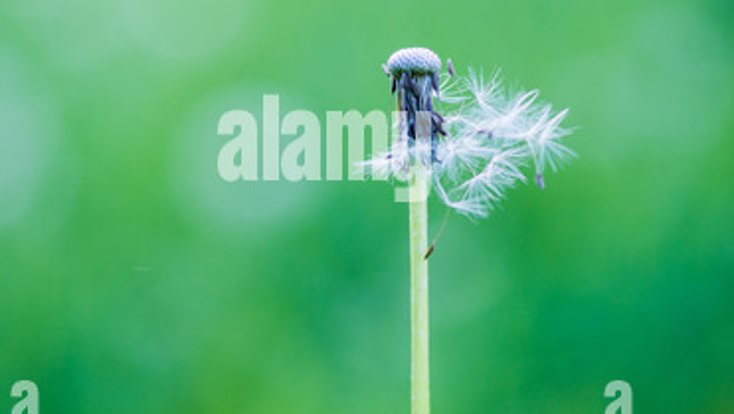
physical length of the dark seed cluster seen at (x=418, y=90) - 1.9 centimeters
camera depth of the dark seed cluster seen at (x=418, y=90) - 22.6 centimeters
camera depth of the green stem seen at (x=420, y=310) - 20.1 centimeters
